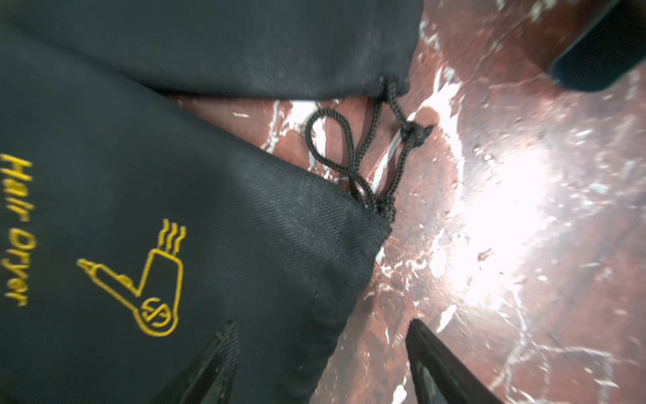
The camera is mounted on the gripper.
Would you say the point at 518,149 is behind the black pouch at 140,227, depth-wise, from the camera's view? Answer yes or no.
No.
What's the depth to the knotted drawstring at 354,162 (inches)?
About 4.4 inches.
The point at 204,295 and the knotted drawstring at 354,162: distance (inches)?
About 4.2 inches.
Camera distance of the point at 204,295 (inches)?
About 5.0 inches.
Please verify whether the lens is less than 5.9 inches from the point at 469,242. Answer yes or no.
Yes.
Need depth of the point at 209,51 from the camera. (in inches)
About 4.2 inches.
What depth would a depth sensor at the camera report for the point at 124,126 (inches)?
About 4.6 inches.
